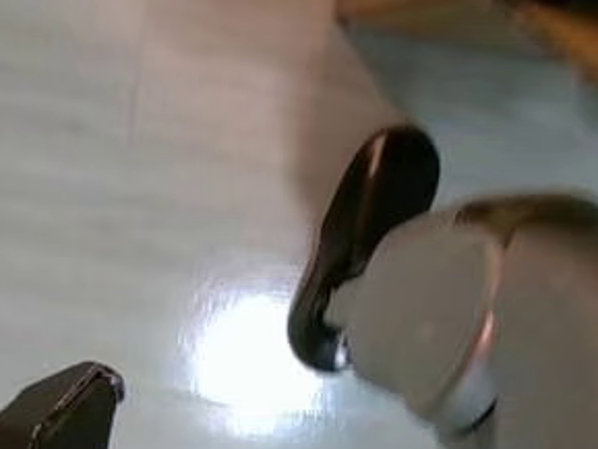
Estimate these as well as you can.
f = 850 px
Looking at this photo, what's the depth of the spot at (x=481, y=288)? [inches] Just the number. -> 11.2
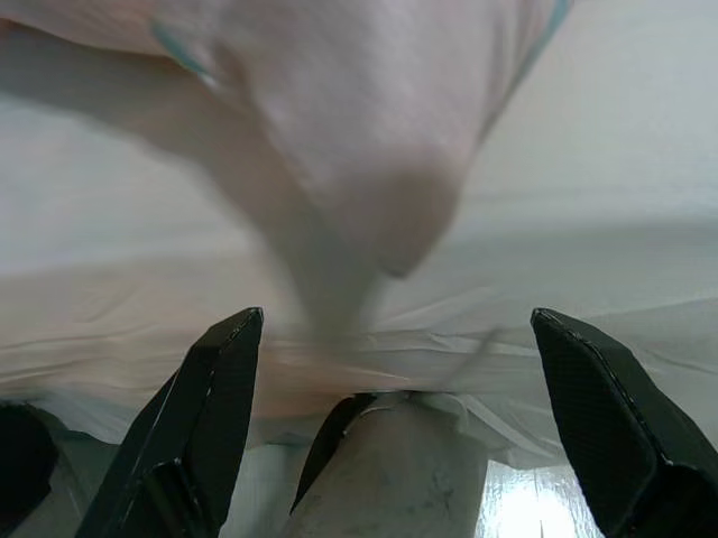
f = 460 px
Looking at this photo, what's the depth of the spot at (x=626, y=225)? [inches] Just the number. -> 4.8
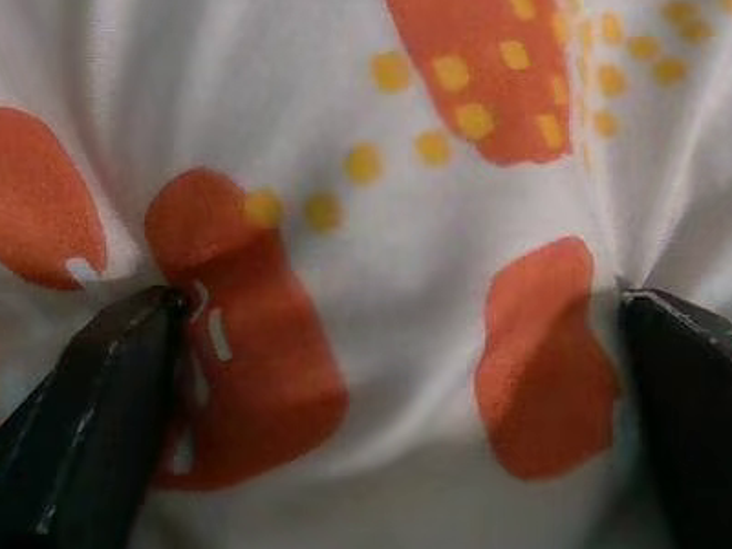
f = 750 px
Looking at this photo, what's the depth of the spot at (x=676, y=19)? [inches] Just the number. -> 4.2
